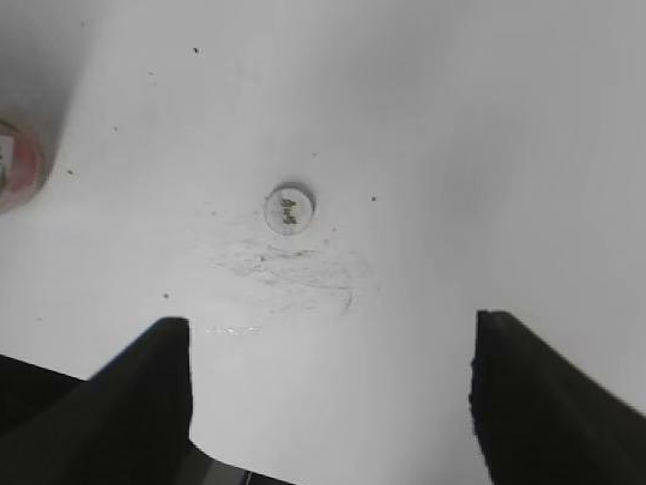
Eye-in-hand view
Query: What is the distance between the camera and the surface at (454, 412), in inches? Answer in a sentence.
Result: The camera is separated from the surface at (454, 412) by 14.9 inches.
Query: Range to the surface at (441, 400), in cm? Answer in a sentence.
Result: The estimated depth of the surface at (441, 400) from the camera is 37.8 centimetres.
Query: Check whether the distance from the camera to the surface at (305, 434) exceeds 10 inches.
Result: Yes
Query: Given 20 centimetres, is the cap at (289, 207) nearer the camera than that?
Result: No
